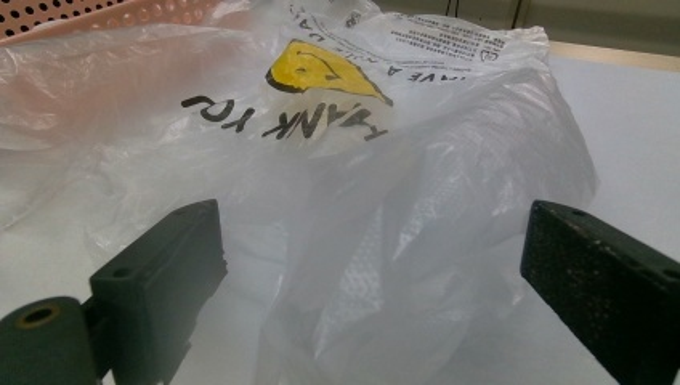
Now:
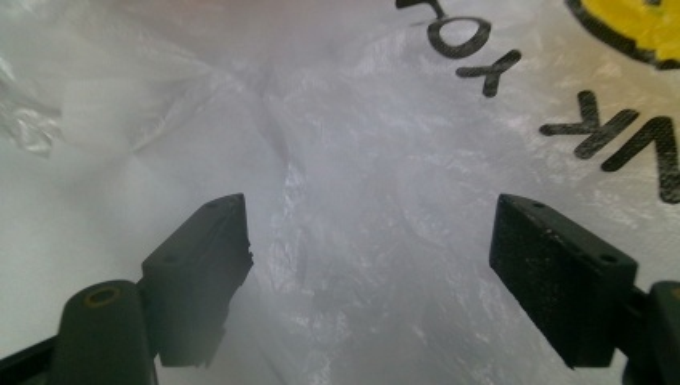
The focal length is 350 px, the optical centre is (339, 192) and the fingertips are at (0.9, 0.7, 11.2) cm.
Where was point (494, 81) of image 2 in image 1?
[241, 125]
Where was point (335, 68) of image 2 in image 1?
[147, 143]
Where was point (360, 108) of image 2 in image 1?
[166, 158]
